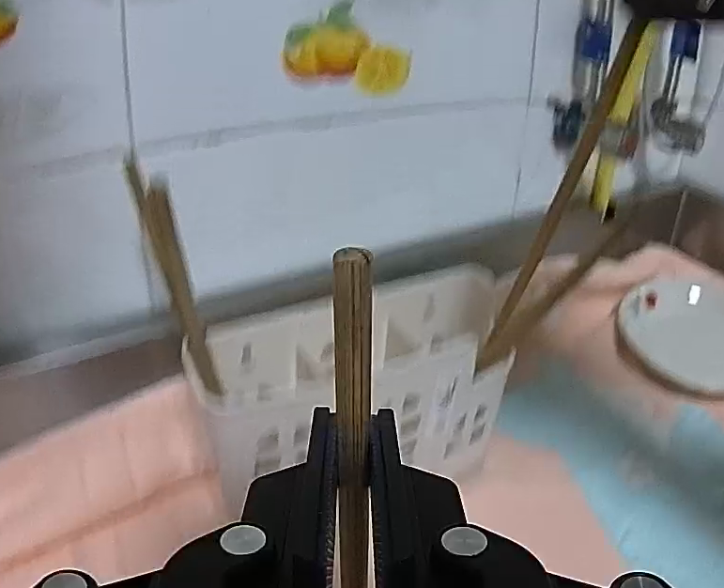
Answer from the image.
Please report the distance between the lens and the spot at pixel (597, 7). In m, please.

~0.423 m

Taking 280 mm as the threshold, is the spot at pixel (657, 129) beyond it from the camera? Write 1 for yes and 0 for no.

1

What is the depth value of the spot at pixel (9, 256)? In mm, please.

~301 mm

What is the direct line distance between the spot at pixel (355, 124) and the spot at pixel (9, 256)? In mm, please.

~245 mm

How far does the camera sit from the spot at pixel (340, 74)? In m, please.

~0.366 m

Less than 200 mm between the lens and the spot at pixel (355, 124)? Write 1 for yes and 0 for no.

0

